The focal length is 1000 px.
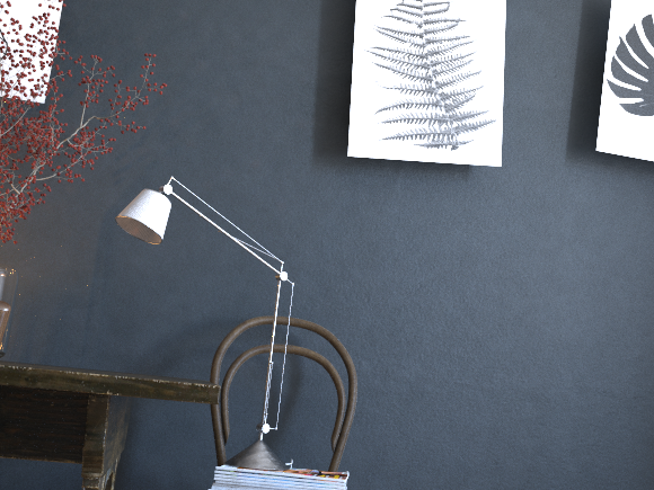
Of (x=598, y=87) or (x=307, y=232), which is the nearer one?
(x=307, y=232)

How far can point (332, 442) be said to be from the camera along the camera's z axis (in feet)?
8.83

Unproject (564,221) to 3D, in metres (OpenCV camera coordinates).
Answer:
(0.74, -0.07, 3.06)

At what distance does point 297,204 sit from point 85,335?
0.70 meters

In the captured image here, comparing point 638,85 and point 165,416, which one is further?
point 638,85

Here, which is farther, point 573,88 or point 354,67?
point 573,88

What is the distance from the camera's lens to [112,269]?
286 cm

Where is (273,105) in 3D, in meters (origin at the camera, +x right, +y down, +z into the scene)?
(-0.16, -0.42, 2.98)

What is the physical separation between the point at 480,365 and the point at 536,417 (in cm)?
23

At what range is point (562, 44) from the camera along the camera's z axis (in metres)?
3.14

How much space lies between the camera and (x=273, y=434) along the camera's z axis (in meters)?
2.86

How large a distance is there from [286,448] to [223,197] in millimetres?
741

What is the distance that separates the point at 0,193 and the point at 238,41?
816mm

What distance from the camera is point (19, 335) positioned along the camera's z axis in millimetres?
2801

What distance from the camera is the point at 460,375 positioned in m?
2.96

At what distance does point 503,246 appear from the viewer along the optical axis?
119 inches

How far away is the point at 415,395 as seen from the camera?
293 cm

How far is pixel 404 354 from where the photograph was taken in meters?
2.94

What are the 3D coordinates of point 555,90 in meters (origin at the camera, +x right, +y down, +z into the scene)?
(0.72, -0.49, 3.11)

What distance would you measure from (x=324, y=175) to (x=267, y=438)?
0.78 m

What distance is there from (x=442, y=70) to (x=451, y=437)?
109 centimetres
